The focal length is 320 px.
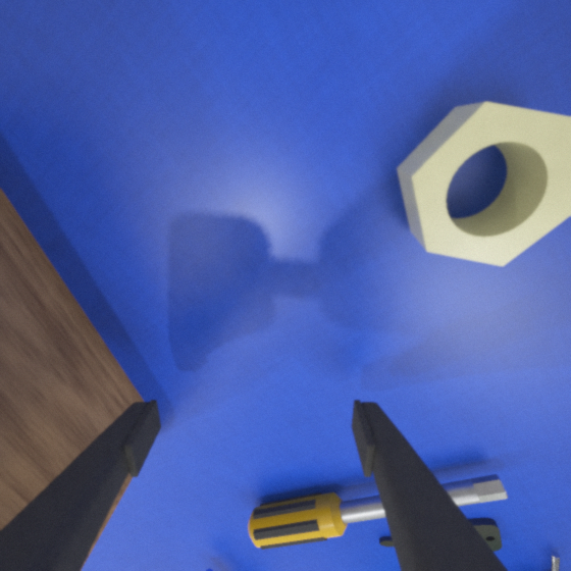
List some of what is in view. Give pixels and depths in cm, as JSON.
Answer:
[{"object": "bolt", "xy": [555, 562], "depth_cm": 14.8}, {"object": "nut", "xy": [521, 195], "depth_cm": 7.6}, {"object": "screwdriver", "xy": [335, 513], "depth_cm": 13.8}]

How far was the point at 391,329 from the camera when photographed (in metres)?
0.108

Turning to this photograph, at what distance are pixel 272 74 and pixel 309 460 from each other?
0.147 m

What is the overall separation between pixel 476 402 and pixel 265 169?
111mm

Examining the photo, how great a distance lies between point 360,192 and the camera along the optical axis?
0.292 feet

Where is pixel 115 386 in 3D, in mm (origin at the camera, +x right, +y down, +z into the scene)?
(-68, 40, 126)

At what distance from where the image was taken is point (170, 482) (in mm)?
163

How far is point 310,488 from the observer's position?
0.497 feet

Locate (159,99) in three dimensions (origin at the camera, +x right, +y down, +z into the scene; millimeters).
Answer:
(-34, -50, 85)

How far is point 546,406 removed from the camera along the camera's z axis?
0.374 feet

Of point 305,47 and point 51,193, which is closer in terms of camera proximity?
point 305,47

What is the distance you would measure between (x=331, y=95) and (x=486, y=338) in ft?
0.292

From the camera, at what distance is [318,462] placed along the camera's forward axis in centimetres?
14.2

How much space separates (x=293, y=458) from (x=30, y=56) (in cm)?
16.7

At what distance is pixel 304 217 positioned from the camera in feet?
0.309

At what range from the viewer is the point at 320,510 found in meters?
0.140

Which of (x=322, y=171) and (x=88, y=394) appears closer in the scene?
(x=322, y=171)

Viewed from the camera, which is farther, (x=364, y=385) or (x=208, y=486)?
(x=208, y=486)
